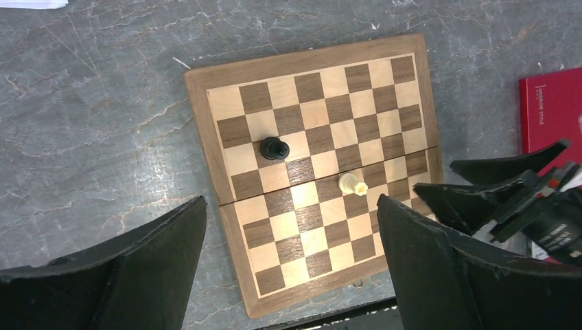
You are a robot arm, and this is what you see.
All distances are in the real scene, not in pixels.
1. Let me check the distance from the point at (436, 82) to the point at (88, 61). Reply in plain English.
The real-world distance between the point at (436, 82) and the point at (88, 61) is approximately 415 mm.
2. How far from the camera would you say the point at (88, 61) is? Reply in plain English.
The image puts the point at (88, 61) at a depth of 294 mm.
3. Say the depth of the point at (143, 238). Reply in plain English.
From the viewpoint of this photo, the point at (143, 238) is 91 mm away.
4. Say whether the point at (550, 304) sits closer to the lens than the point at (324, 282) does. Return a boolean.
true
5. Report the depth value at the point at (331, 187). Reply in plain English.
The distance from the camera to the point at (331, 187) is 353 mm.
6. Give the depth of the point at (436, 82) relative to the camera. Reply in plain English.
The camera depth at the point at (436, 82) is 405 mm.
